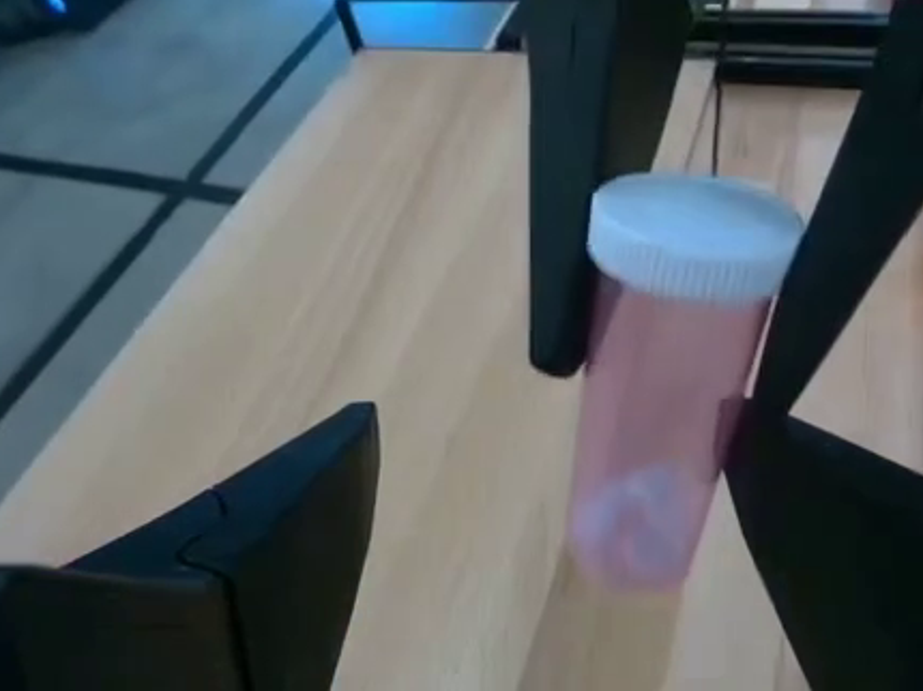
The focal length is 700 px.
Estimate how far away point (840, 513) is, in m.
0.075
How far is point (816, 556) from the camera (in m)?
0.081
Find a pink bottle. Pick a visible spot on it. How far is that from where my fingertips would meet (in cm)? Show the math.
Where the fingertips would meet: at (550, 432), depth ≈ 11.0 cm
Pink bottle: at (696, 237), depth ≈ 8.2 cm
Forward = object depth − fingertip depth = 8.2 − 11.0 = -2.8 cm
Right of the fingertips ≈ 1.5 cm
Down from the fingertips ≈ -2.8 cm
Distance = √(forward² + right² + down²) = √((-2.8)² + 1.5² + (-2.8)²) = 4.2 cm
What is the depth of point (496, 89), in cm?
34.5
